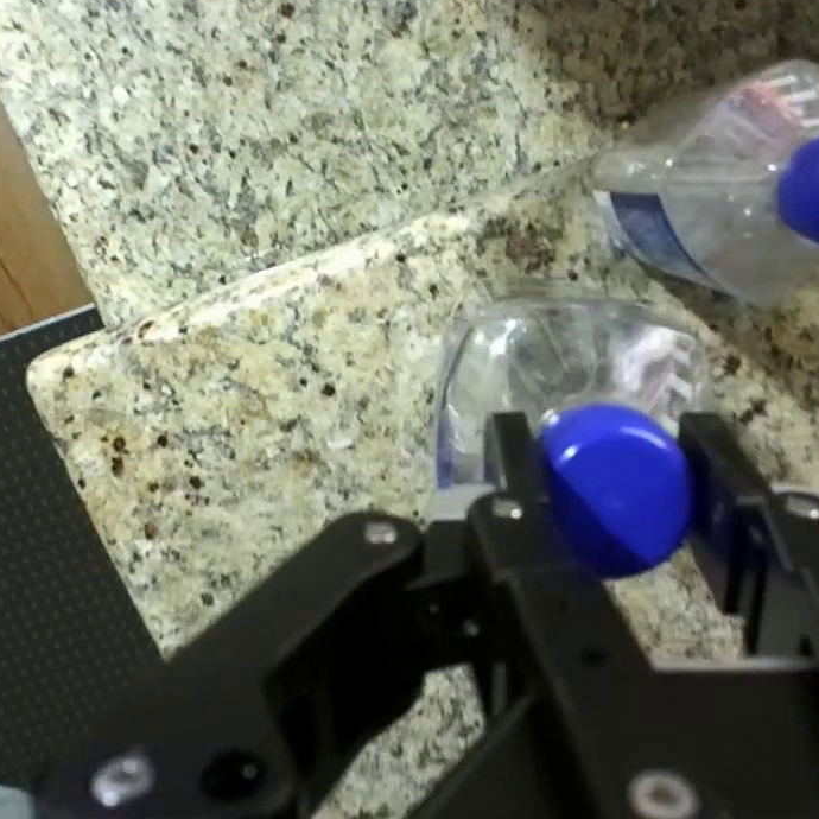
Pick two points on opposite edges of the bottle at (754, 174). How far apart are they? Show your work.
Physical span ≈ 6.2 cm
Opposite edges: (712, 91), (807, 278)
Span in pixels = √((807 − 712)² + (278 − 91)²) = 210 px
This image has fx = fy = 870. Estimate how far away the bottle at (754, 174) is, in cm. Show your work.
Depth = focal length × physical span / span in pixels = 870 × 6.2 / 210 = 25.7 cm
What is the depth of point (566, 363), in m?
0.181
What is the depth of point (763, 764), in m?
0.083
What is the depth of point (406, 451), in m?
0.407
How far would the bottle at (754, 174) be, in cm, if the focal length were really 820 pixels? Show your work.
Depth = focal length × physical span / span in pixels = 820 × 6.2 / 210 = 24.2 cm
